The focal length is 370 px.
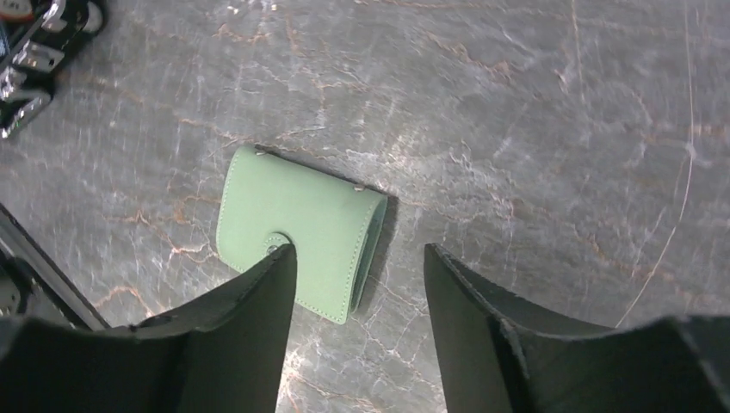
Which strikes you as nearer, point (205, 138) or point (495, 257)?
point (495, 257)

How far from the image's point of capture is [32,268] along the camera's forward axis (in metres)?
0.380

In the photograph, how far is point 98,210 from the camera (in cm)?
32.2

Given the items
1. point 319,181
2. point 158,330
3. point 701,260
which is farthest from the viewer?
point 319,181

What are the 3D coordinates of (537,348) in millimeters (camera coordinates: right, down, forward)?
(25, 20, 53)

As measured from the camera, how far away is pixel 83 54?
0.316 m

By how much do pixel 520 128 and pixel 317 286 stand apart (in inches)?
5.35

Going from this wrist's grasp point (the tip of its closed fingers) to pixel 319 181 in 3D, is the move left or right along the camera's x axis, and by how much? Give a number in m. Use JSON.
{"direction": "left", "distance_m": 0.024}

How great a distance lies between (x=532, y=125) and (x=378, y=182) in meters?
0.084

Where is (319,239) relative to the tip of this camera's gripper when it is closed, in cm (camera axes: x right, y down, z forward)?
(-2.3, 0.1, 6.0)

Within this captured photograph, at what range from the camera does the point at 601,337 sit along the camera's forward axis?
0.137ft

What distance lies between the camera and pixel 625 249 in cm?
16.3

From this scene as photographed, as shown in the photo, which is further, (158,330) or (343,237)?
(343,237)

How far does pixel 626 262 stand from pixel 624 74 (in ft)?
0.270

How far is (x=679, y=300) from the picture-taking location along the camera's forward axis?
0.512 ft

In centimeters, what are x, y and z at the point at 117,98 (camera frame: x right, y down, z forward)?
(-20.1, -9.0, 30.2)

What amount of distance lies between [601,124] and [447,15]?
0.298 feet

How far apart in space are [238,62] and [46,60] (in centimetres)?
17.7

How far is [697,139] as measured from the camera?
5.91 inches

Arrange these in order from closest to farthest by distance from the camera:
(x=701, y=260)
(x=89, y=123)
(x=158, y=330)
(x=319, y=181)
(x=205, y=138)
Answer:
(x=158, y=330) → (x=701, y=260) → (x=319, y=181) → (x=205, y=138) → (x=89, y=123)

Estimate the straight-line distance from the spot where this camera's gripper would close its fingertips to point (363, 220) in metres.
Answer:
0.049

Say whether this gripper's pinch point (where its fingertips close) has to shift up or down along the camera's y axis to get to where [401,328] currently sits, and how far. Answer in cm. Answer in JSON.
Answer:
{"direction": "down", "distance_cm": 5.1}

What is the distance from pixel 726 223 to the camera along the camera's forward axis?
14.8cm

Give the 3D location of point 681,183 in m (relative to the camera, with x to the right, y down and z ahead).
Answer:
(0.133, -0.010, 0.153)

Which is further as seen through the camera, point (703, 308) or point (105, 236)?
point (105, 236)

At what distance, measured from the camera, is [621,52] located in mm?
159

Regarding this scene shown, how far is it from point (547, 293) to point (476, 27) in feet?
0.442
